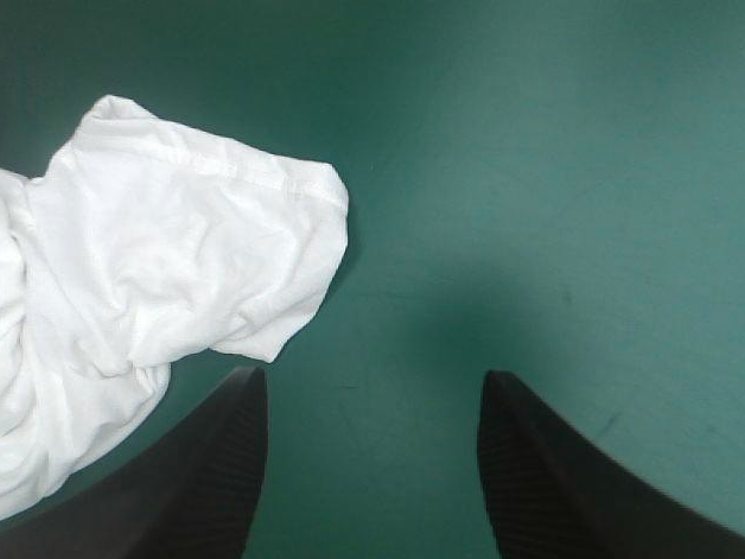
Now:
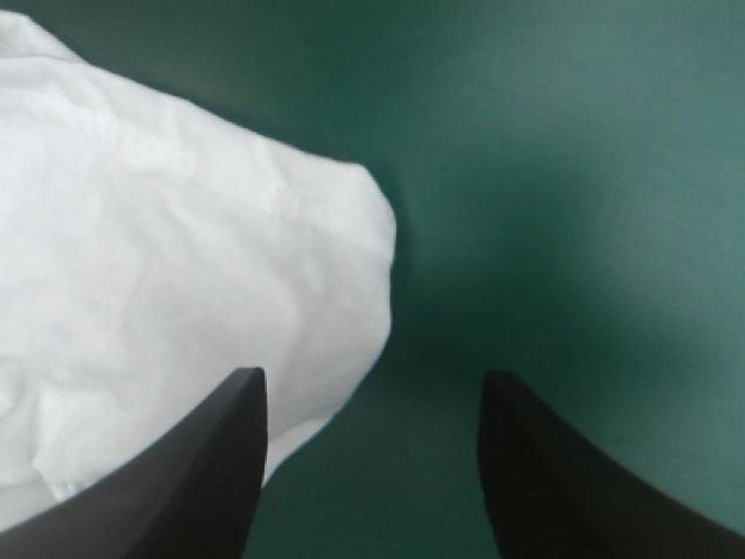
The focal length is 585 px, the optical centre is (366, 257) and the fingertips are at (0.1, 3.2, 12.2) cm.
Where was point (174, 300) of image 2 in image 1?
[228, 239]
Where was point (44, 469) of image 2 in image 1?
[136, 358]
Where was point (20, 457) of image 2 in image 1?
[122, 349]
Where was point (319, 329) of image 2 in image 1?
[309, 247]
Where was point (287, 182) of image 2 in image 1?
[289, 174]
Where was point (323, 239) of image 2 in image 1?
[310, 200]
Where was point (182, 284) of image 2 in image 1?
[231, 231]
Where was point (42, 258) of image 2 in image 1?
[144, 226]
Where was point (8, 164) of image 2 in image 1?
[118, 182]
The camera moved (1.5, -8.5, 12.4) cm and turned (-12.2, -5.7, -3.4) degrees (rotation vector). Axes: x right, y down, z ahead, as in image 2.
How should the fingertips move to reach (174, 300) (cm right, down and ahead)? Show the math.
In image 1: (228, 239)
Lens distortion: small
Without the rotation = (228, 239) rotated by (12.2, 5.7, 3.4) degrees = (290, 106)
Shift in y = 106 − 300 = -194 px
Pixels from centre = 106 − 257 = -151 px
Depth = (focal length × move down − pixels from centre × move ahead) ÷ shift = (585 × (-8.5) − (-151) × 12.4) ÷ (-194) = (-4972.5 − (-1872.4)) ÷ (-194) = -3100.1 ÷ (-194) = 16.0 cm
Right of the camera = (x − centre x) × depth ÷ focal length = (174 − 366) × 16.0 ÷ 585 = -5.3 cm
Down from the camera = (y − centre y) × depth ÷ focal length = (300 − 257) × 16.0 ÷ 585 = 1.2 cm
Offset = (right, down, depth) − fingertips = (-5.3, 1.2, 16.0) − (0.1, 3.2, 12.2) = (-5.4, -2.0, 3.8) cm
Would closing now pinch that exact spot? no
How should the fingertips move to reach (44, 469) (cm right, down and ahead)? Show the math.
In image 1: (136, 358)
Lens distortion: small
Without the rotation = (136, 358) rotated by (12.2, 5.7, 3.4) degrees = (201, 220)
Shift in y = 220 − 469 = -249 px
Pixels from centre = 220 − 257 = -37 px
Depth = (focal length × move down − pixels from centre × move ahead) ÷ shift = (585 × (-8.5) − (-37) × 12.4) ÷ (-249) = (-4972.5 − (-458.8)) ÷ (-249) = -4513.7 ÷ (-249) = 18.1 cm
Right of the camera ≈ -9.8 cm
Down from the camera ≈ 6.5 cm
Offset = (right, down, depth) − fingertips = (-9.8, 6.5, 18.1) − (0.1, 3.2, 12.2) = (-9.9, 3.3, 5.9) cm
Would closing now pinch that exact spot? no
